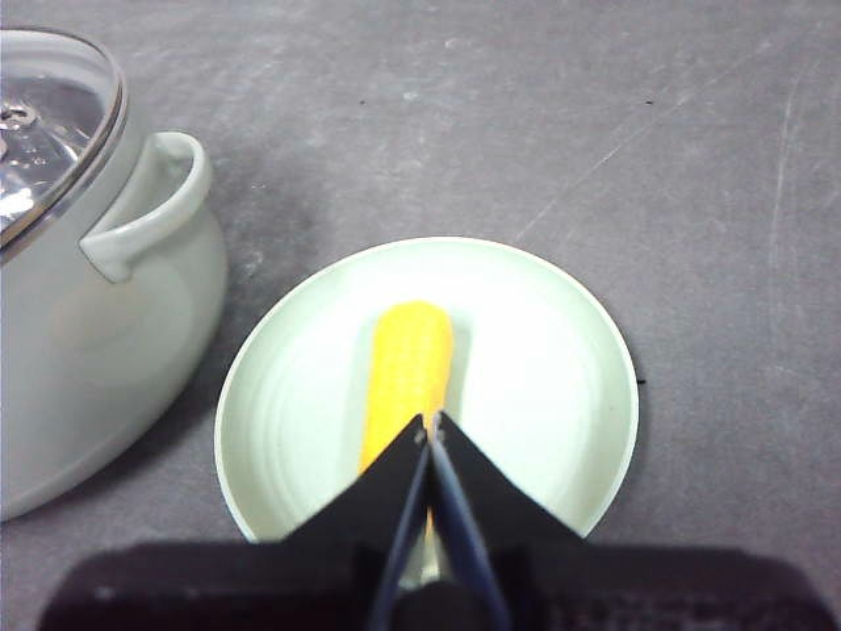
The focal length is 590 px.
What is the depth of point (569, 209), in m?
0.384
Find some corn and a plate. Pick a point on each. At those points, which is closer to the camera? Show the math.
Corn: at (410, 376), depth ≈ 27.1 cm
Plate: at (552, 354), depth ≈ 31.0 cm
Comparison: 27.1 < 31.0
Answer: corn
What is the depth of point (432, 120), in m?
0.468
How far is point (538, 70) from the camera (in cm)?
49.2
